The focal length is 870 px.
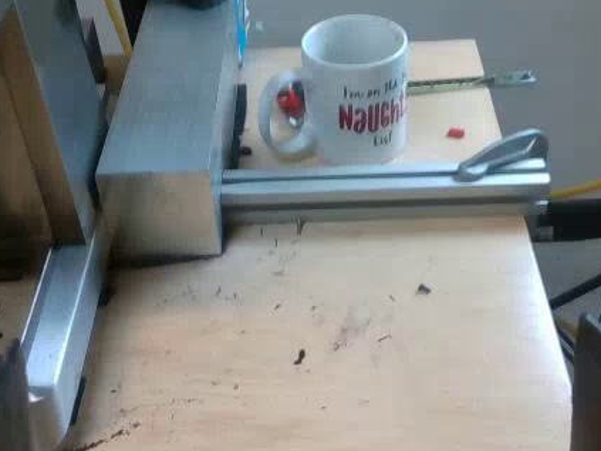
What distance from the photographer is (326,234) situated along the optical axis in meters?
0.633

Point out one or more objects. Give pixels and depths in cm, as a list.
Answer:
- white mug (357, 107): 64.7 cm

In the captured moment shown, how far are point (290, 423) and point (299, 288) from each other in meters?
0.112

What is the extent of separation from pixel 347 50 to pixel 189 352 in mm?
281

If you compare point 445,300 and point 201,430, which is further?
point 445,300

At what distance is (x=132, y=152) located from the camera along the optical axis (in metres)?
0.587

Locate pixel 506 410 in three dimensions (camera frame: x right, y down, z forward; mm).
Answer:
(119, 106, 506)

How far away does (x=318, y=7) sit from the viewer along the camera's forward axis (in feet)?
4.385

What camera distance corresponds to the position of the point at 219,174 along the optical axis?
622 millimetres

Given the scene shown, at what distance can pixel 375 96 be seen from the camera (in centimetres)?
64.4

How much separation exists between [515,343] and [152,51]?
36.4cm

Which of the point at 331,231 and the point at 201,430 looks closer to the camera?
the point at 201,430

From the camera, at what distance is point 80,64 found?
0.578m

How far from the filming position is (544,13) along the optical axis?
132.8 cm

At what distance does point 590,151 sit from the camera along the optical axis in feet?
4.925

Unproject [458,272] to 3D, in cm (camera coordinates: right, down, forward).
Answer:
(10.8, 3.2, 59.5)

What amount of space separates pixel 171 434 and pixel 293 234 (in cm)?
18.6

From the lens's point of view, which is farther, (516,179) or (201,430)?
(516,179)
